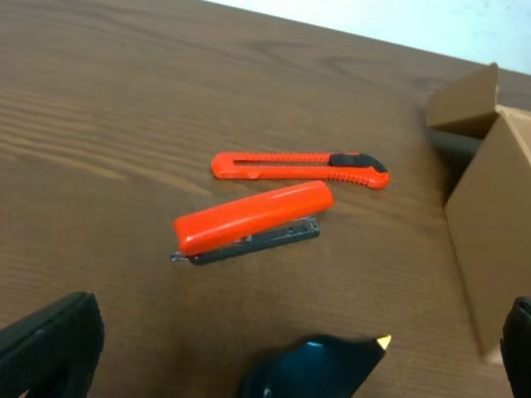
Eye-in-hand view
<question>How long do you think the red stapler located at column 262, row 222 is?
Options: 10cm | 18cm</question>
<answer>10cm</answer>
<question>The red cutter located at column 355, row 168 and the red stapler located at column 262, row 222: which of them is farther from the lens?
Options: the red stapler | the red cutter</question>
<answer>the red cutter</answer>
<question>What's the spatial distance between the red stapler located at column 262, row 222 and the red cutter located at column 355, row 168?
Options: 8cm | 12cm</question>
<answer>12cm</answer>
